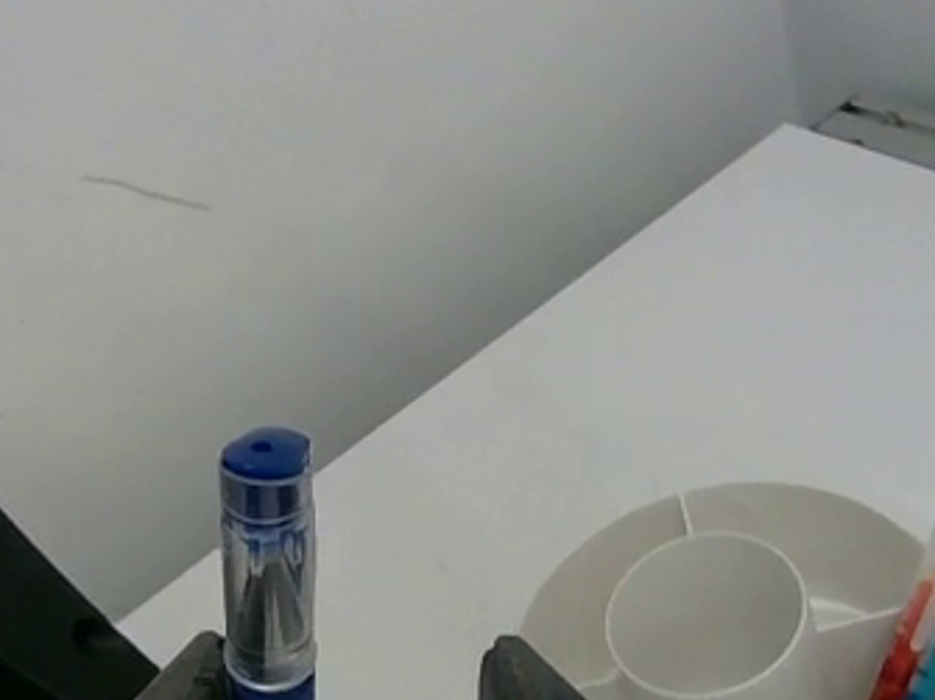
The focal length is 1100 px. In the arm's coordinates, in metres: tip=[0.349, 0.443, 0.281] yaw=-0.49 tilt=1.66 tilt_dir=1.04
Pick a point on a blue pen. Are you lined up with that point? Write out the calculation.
Blue pen: pixel (925, 695)
Spot straight below the gripper: below the picture
Gap right in the picture: about 0.091 m
Gap up in the picture: about 0.102 m
Picture right, in the arm's axes = (cos(yaw), sin(yaw)) = (cos(-0.49), sin(-0.49)) = (0.882, -0.471)
Picture up, in the arm's axes = (-sin(yaw), cos(yaw)) = (0.471, 0.882)
Move = gap right * picture right + gap up * picture up = 0.091 * (0.882, -0.471) + 0.102 * (0.471, 0.882) = (0.128, 0.047) m
Goal = tip + move = (0.349, 0.443) + (0.128, 0.047) = (0.477, 0.490) m
Distance to move = sqrt(0.128^2 + 0.047^2) = 0.136 m
Lined up (within 0.02 m)? 0.136 >= 0.02, so no
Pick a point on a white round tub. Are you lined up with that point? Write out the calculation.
White round tub: pixel (780, 495)
Spot straight below the gripper: below the picture
Gap right in the picture: about 0.074 m
Gap up in the picture: about 0.190 m
Picture right, in the arm's axes = (cos(yaw), sin(yaw)) = (cos(-0.49), sin(-0.49)) = (0.882, -0.471)
Picture up, in the arm's axes = (-sin(yaw), cos(yaw)) = (0.471, 0.882)
Move = gap right * picture right + gap up * picture up = 0.074 * (0.882, -0.471) + 0.190 * (0.471, 0.882) = (0.155, 0.133) m
Goal = tip + move = (0.349, 0.443) + (0.155, 0.133) = (0.504, 0.576) m
Distance to move = sqrt(0.155^2 + 0.133^2) = 0.204 m
Lined up (within 0.02 m)? 0.204 >= 0.02, so no
